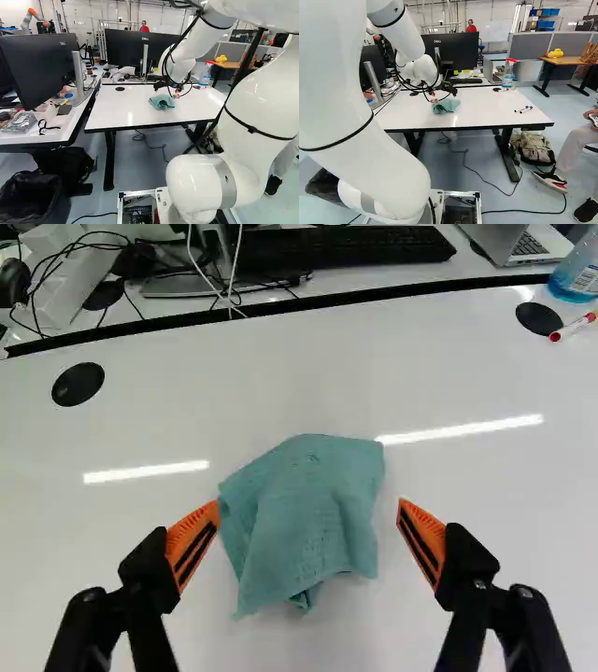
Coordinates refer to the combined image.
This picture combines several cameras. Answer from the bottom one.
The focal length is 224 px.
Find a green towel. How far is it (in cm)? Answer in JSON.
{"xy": [305, 513], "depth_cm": 23.5}
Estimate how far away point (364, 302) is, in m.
0.420
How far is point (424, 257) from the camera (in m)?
0.440
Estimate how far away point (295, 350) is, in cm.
37.9
